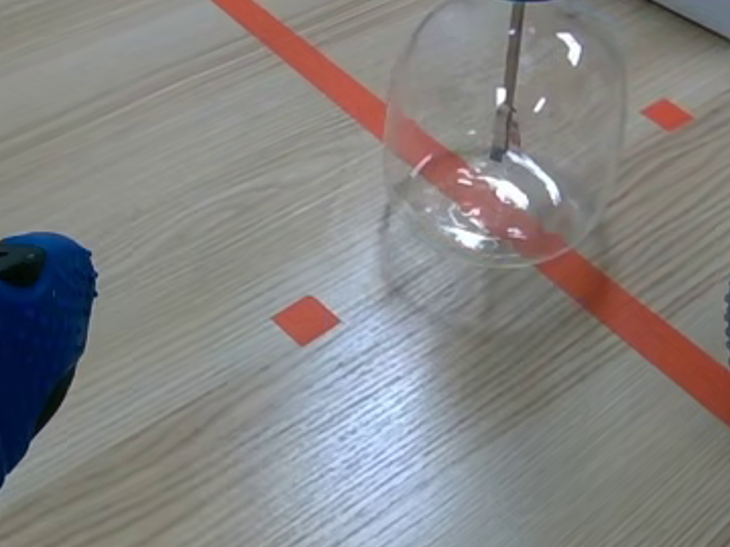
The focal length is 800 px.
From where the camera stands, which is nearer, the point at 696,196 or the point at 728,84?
the point at 696,196

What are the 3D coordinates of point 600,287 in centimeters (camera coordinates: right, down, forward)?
(9.5, 0.6, 32.5)

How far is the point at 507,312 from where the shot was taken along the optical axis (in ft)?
1.038

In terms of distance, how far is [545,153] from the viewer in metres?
0.284

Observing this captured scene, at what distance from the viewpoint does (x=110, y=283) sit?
32.6 cm

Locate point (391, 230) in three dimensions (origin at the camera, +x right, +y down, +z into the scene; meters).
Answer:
(0.011, -0.018, 0.347)

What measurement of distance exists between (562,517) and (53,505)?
0.167 m

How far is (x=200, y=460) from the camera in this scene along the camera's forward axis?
273 millimetres

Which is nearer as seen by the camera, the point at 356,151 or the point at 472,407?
the point at 472,407

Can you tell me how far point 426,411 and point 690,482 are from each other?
3.57 inches

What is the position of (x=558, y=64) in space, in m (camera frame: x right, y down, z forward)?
(0.066, -0.071, 0.275)

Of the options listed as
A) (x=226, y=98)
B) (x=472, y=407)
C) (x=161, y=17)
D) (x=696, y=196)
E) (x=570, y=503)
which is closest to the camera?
(x=570, y=503)

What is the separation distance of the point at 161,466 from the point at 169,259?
9.8 cm

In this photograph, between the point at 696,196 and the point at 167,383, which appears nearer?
the point at 167,383

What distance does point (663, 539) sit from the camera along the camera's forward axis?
0.838 ft

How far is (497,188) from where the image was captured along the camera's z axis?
0.958 ft

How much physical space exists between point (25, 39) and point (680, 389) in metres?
0.387

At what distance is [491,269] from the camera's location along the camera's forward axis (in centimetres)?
33.1

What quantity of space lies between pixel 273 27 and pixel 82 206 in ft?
0.541

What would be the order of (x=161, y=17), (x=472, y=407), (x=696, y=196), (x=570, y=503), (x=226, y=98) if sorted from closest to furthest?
1. (x=570, y=503)
2. (x=472, y=407)
3. (x=696, y=196)
4. (x=226, y=98)
5. (x=161, y=17)

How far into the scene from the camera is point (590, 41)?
281 mm

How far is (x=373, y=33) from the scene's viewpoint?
0.448 meters

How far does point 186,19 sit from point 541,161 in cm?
26.3
